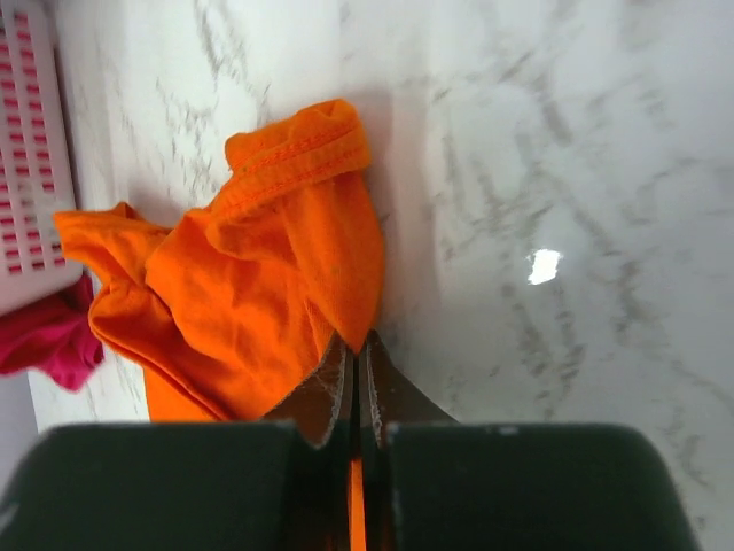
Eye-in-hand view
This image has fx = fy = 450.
does the spot at pixel [509, 258] sit closer to the lens than the spot at pixel [64, 304] does
Reply YES or NO. Answer: YES
Which is the far one, the spot at pixel [72, 335] or the spot at pixel [129, 194]? Answer: The spot at pixel [72, 335] is the more distant one.
How far does the spot at pixel [164, 152] lie from the point of view of this shot? Answer: 0.227 m.
distance camera the spot at pixel [475, 57] Answer: The depth is 0.112 m.
Camera-to-spot at pixel [53, 177] range? Answer: It's roughly 0.306 m from the lens.
